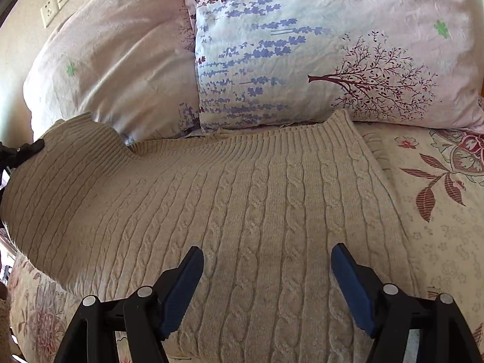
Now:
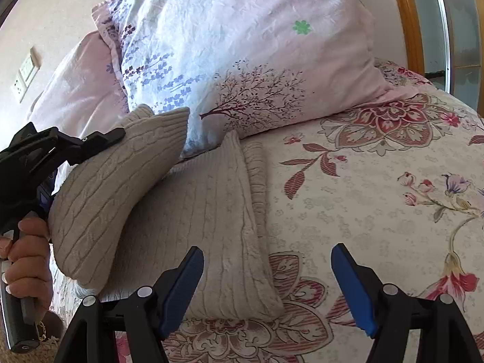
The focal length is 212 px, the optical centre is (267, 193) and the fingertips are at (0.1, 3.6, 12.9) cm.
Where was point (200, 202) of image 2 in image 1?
[315, 198]
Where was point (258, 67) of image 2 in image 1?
[396, 48]
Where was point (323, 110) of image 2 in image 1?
[439, 123]
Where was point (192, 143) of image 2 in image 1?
[282, 108]
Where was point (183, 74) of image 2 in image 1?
[296, 19]
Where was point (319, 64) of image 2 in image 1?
[451, 74]
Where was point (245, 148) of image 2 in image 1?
[366, 138]
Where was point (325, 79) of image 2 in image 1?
[453, 92]
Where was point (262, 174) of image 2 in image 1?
[393, 178]
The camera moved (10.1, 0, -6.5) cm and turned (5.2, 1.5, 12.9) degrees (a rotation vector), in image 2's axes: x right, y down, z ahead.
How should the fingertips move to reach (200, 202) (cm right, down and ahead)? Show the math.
In image 1: (315, 198)
Lens distortion: small
With the camera's turn undone = (315, 198) rotated by (-5.2, -1.5, -12.9) degrees = (311, 207)
Shift in x = 311 − 200 = 111 px
Pixels from centre = 311 − 267 = 44 px
Depth = (focal length × move right − pixels from centre × move ahead) ÷ shift = (212 × 10.1 − 44 × (-6.5)) ÷ 111 = (2141.2 − (-286)) ÷ 111 = 2427.2 ÷ 111 = 21.9 cm
Right of the camera ≈ -7.2 cm
Down from the camera ≈ 0.9 cm
Offset = (right, down, depth) − fingertips = (-7.2, 0.9, 21.9) − (0.1, 3.6, 12.9) = (-7.3, -2.7, 9.0) cm
Between the fingers? no
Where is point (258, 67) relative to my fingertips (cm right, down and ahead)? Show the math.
In image 1: (396, 48)
Lens distortion: too large to triangulate
Depth by eye ≈ 22.4 cm
Right of the camera ≈ -1.2 cm
Down from the camera ≈ -15.3 cm
Offset = (right, down, depth) − fingertips = (-1.2, -15.3, 22.4) − (0.1, 3.6, 12.9) = (-1.3, -18.9, 9.5) cm
Between the fingers? no
